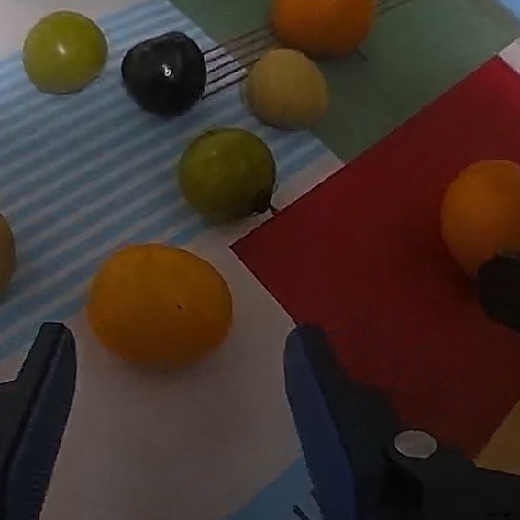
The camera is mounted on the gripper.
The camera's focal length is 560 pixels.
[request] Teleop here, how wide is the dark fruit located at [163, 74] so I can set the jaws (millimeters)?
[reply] 27
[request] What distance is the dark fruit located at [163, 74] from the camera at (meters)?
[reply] 0.177
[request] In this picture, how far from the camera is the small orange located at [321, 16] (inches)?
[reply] 7.6
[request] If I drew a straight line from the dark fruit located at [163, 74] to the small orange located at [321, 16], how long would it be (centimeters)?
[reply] 6.5
